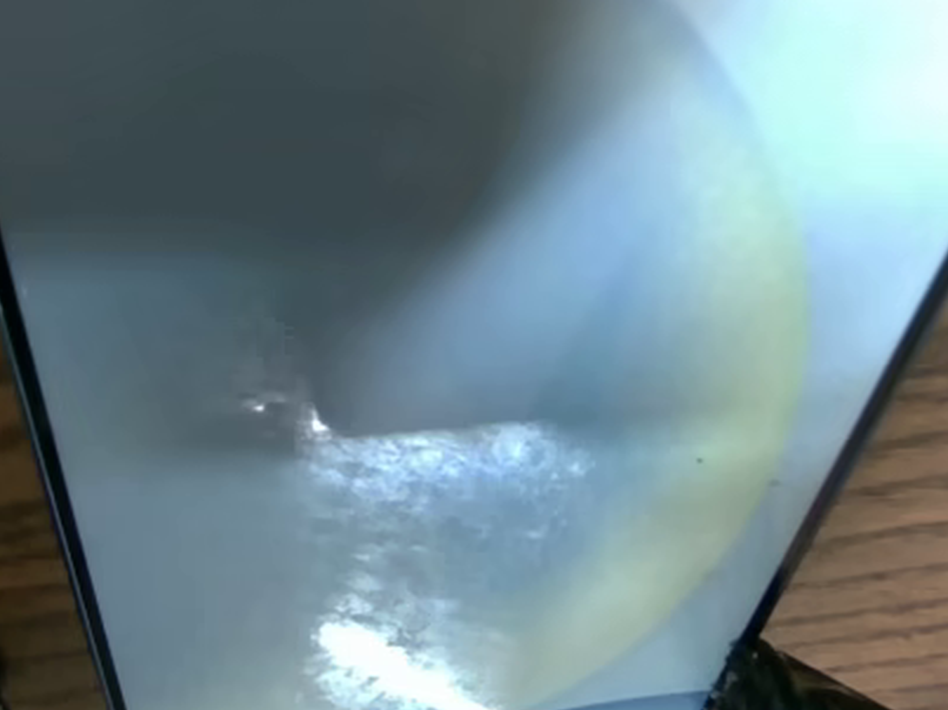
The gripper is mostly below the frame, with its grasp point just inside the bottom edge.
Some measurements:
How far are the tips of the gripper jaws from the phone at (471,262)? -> 0.06 m
